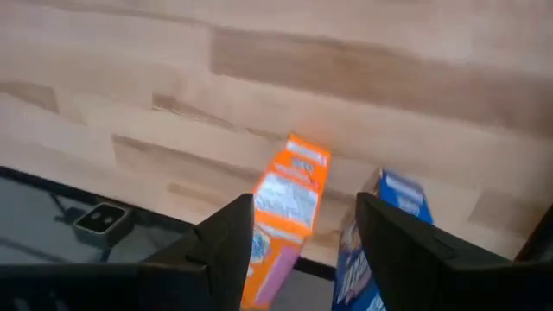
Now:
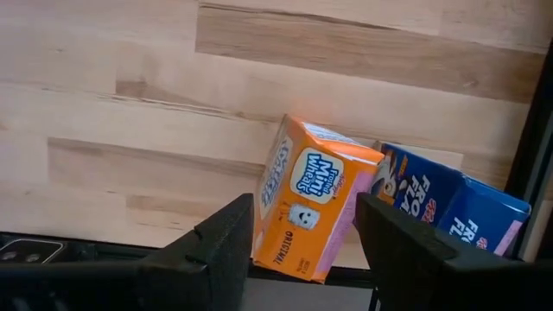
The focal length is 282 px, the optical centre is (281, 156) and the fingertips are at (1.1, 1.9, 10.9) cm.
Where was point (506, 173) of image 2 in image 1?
[533, 222]
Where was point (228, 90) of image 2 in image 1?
[239, 108]
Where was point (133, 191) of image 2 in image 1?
[172, 180]
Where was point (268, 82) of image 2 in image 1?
[275, 103]
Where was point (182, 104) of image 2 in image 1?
[202, 118]
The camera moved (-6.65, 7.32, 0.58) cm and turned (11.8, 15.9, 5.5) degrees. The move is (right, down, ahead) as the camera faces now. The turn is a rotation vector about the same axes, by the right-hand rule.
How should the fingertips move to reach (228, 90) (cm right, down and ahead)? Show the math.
Match in image 1: (239, 108)
Lens distortion: small
Without the rotation = (239, 108) rotated by (-11.8, -15.9, -5.5) degrees = (152, 174)
Parallax in y = 174 − 90 = 84 px
Pixels from centre = 174 − 156 = 18 px
Depth = (focal length × move down − pixels from centre × move ahead) ÷ parallax = (282 × 7.32 − 18 × 0.58) ÷ 84 = (2064.24 − 10.44) ÷ 84 = 2053.8 ÷ 84 = 24.5 cm
Right of the camera = (x − centre x) × depth ÷ focal length = (228 − 281) × 24.5 ÷ 282 = -4.6 cm
Down from the camera = (y − centre y) × depth ÷ focal length = (90 − 156) × 24.5 ÷ 282 = -5.7 cm
From the fingertips = (right, down, depth) − fingertips = (-4.6, -5.7, 24.5) − (1.1, 1.9, 10.9) = (-5.7, -7.6, 13.6) cm
Between the fingers? no
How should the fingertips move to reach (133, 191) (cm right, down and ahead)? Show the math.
Match in image 1: (172, 180)
Lens distortion: small
Without the rotation = (172, 180) rotated by (-11.8, -15.9, -5.5) degrees = (66, 268)
Parallax in y = 268 − 191 = 77 px
Pixels from centre = 268 − 156 = 112 px
Depth = (focal length × move down − pixels from centre × move ahead) ÷ parallax = (282 × 7.32 − 112 × 0.58) ÷ 77 = (2064.24 − 64.96) ÷ 77 = 1999.28 ÷ 77 = 26.0 cm
Right of the camera ≈ -13.8 cm
Down from the camera ≈ 3.2 cm
From the fingertips = (right, down, depth) − fingertips = (-13.8, 3.2, 26.0) − (1.1, 1.9, 10.9) = (-14.9, 1.3, 15.1) cm
Between the fingers? no
